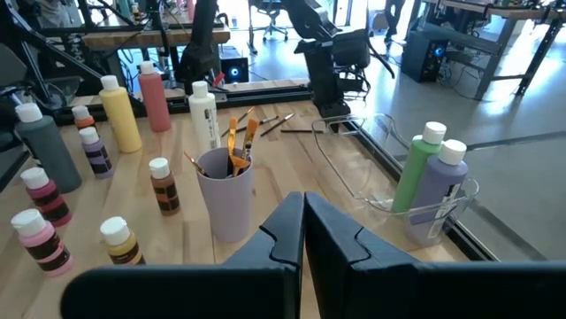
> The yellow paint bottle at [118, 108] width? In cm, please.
4.8 centimetres
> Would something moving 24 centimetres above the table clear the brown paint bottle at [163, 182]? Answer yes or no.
Yes
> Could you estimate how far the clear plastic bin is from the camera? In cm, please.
68.7 centimetres
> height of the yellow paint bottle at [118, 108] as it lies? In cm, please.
14.8 centimetres
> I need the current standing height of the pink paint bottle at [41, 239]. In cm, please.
9.9 centimetres
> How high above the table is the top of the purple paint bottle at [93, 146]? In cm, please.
9.5 centimetres
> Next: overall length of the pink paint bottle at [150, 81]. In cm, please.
16.3 centimetres
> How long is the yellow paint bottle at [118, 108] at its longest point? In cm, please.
16.0 centimetres
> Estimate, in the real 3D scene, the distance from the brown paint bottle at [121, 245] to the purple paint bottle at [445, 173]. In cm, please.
40.6 centimetres
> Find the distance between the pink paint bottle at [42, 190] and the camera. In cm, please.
41.8 centimetres
